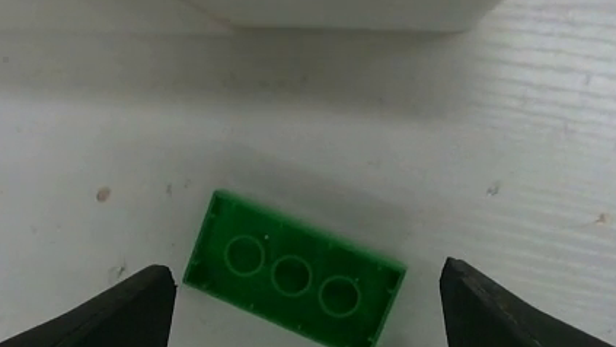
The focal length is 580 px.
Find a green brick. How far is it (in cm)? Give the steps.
Position in the image: (296, 276)
Opposite edges: (199, 235), (387, 315)
Span in pixels = sqrt((387 - 199)^2 + (315 - 235)^2) = 204 px
True span ≈ 6.3 cm
Depth = focal length * true span / span in pixels = 580 * 6.3 / 204 = 17.9 cm
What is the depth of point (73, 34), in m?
0.193
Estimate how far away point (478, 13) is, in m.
0.147
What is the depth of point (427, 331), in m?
0.183
